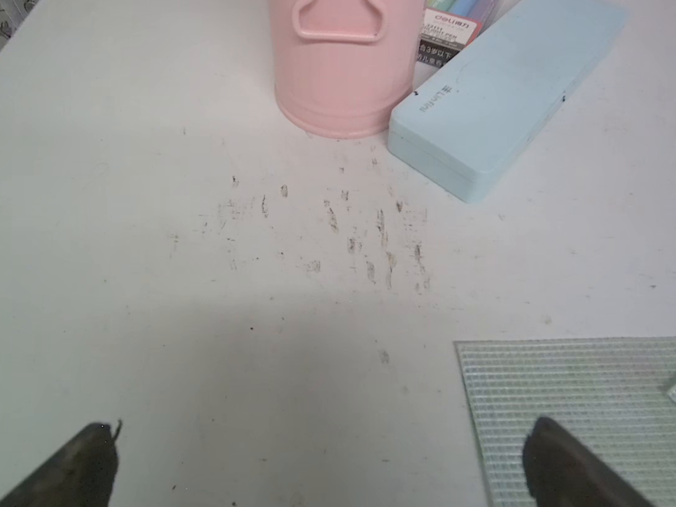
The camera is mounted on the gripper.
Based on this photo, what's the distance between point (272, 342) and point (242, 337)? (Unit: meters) About 0.014 m
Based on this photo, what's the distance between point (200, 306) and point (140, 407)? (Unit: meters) About 0.046 m
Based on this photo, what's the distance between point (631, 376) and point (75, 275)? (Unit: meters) About 0.261 m
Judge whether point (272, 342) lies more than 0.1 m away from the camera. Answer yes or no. Yes
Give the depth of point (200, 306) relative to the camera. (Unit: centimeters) About 20.1 cm
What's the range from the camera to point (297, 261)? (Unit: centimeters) About 21.3 cm
